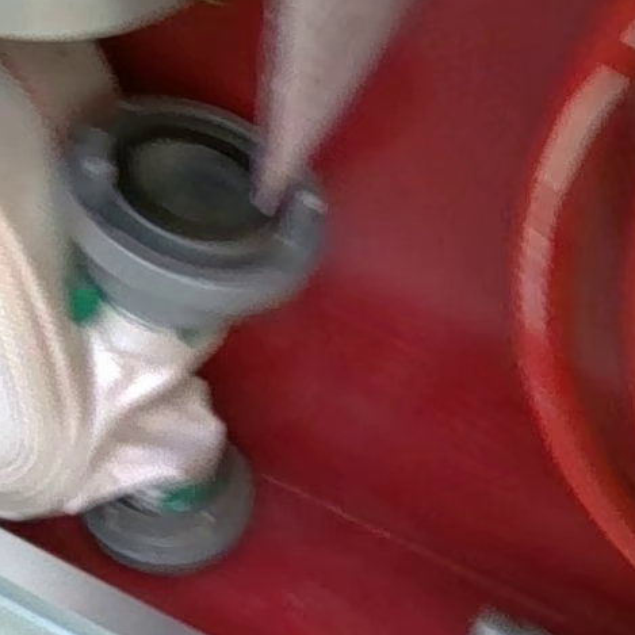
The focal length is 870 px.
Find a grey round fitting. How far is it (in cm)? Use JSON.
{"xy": [196, 259], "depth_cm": 33.7}
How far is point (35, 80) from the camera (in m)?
0.346
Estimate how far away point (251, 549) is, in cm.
56.2
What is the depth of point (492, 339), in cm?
43.8
